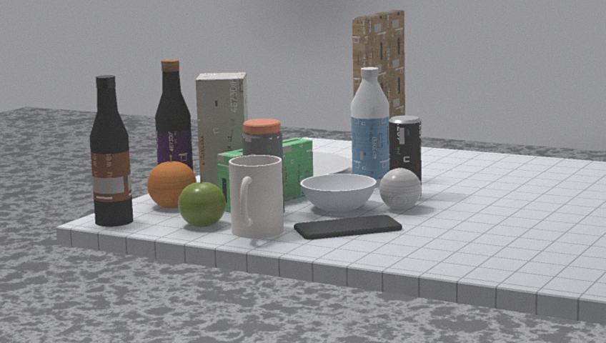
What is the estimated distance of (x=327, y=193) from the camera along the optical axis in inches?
75.69

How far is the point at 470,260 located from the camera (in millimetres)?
1685

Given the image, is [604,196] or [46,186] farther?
[46,186]

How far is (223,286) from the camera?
13.863ft

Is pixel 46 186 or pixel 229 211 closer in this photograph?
pixel 229 211

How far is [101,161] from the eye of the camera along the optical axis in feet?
6.203

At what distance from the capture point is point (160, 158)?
2.077 metres

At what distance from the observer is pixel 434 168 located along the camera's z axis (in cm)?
226.0

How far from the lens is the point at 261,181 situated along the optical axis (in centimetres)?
180.7

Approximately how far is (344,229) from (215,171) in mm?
312

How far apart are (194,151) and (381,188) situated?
4.648 m

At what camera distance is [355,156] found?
2.122 m

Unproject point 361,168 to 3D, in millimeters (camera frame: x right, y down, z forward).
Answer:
(101, -4, 2117)

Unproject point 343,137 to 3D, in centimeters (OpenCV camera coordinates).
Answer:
(22.3, -18.8, 680.1)

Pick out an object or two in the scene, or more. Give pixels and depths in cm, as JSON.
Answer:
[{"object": "bottle", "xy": [173, 118], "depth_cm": 205.2}, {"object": "mug", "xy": [256, 196], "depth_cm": 181.0}]

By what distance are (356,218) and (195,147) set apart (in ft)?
15.730

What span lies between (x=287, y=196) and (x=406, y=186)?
221 millimetres

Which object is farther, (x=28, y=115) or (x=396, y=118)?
(x=28, y=115)
